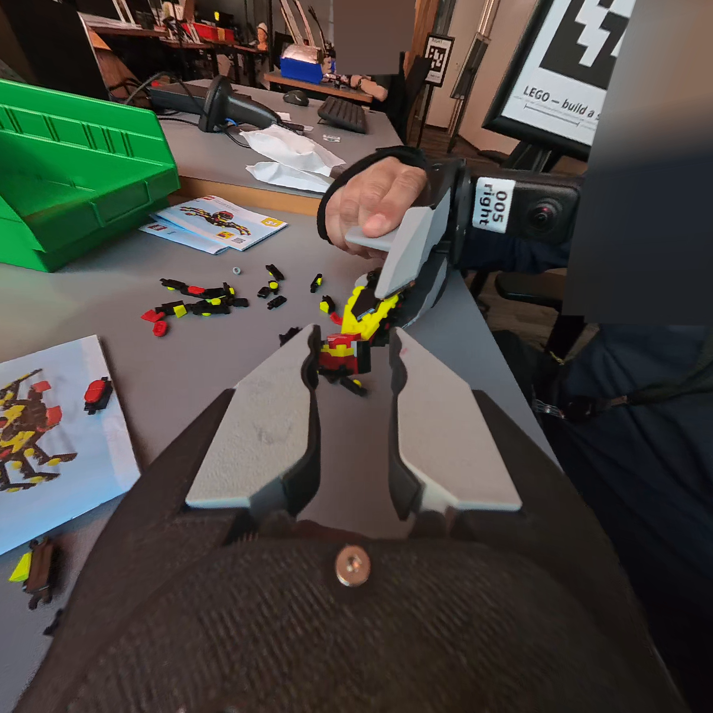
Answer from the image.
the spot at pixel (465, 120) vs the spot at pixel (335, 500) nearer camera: spot at pixel (335, 500)
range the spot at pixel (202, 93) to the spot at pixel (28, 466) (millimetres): 914
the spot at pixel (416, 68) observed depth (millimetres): 2318
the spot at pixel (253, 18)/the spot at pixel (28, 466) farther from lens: spot at pixel (253, 18)
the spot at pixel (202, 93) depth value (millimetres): 720
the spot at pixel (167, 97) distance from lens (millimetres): 690
